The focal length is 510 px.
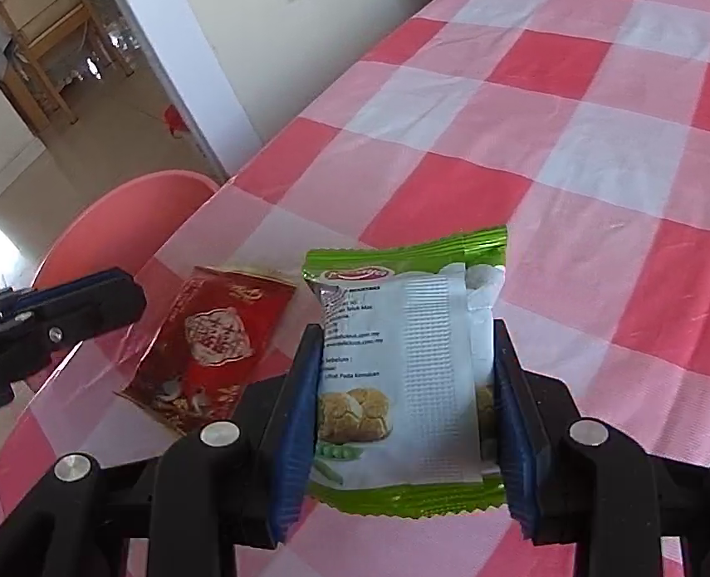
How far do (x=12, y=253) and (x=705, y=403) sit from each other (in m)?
1.977

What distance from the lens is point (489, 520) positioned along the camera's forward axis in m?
0.137

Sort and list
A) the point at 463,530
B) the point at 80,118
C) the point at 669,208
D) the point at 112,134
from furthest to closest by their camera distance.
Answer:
the point at 80,118 → the point at 112,134 → the point at 669,208 → the point at 463,530

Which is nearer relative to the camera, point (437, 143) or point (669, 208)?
point (669, 208)

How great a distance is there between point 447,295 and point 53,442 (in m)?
0.216

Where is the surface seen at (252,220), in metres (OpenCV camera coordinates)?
(-0.051, -0.033, 0.247)

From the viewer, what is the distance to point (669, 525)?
65mm

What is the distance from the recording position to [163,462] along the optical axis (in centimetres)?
7.7

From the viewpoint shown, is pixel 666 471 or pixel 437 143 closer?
pixel 666 471

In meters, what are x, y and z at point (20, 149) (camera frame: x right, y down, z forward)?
(-1.553, -0.556, 1.903)

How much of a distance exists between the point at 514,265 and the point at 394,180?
2.90 inches

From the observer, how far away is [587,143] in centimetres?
19.8

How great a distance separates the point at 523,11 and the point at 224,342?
0.258 m

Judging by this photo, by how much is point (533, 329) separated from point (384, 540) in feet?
0.280

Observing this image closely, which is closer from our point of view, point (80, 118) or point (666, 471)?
point (666, 471)

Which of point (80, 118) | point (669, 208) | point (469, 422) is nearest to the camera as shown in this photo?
point (469, 422)

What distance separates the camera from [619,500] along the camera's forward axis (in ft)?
0.206

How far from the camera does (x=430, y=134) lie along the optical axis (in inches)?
9.28

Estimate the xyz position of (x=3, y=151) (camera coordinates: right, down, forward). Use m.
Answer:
(-1.614, -0.536, 1.846)

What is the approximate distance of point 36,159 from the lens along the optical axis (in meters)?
1.940

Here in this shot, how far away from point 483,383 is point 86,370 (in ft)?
0.689

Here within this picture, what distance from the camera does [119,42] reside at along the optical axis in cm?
210.2

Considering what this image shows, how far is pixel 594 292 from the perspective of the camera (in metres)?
0.162
